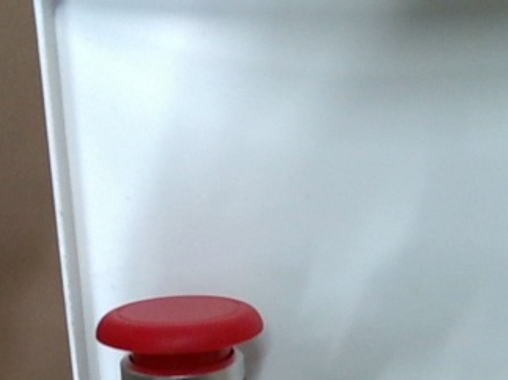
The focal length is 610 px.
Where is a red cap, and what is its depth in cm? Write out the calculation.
Pixel: (183, 335)
Edge pixels: (96, 335), (257, 335)
Size in the image = 257 - 96 = 161 px
Physical size ≈ 4.0 cm
Distance = focal length * physical size / size in the image = 610 * 4.0 / 161 = 15.2 cm
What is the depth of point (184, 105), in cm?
18.3
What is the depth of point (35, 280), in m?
0.229
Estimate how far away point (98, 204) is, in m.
0.191
